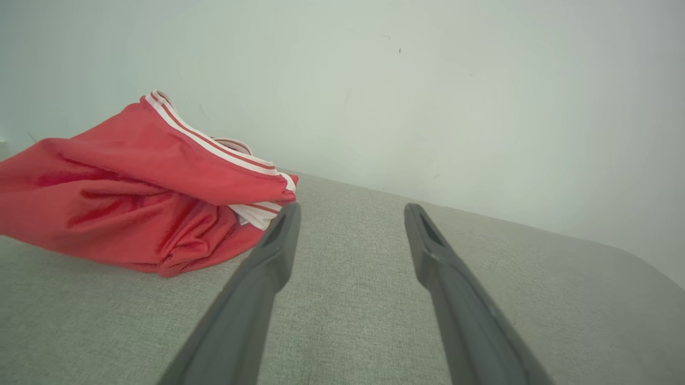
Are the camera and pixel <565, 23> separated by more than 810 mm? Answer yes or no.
No.

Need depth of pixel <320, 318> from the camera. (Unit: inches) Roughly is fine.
The depth is 9 in.

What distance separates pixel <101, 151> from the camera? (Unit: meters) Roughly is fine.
About 0.20 m from the camera.

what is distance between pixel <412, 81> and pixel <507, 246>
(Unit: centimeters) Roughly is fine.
Best guess: 39 cm.

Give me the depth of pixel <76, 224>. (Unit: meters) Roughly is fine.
Roughly 0.17 m.

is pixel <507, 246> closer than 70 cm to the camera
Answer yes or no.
Yes.

